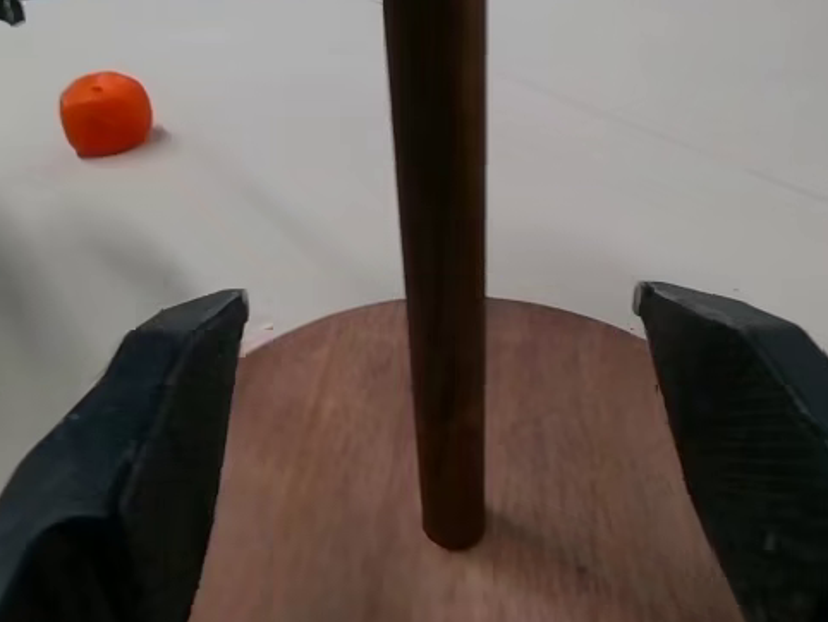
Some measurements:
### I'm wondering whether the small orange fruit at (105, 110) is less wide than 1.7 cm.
no

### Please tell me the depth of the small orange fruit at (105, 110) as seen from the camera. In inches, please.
around 12.4 in

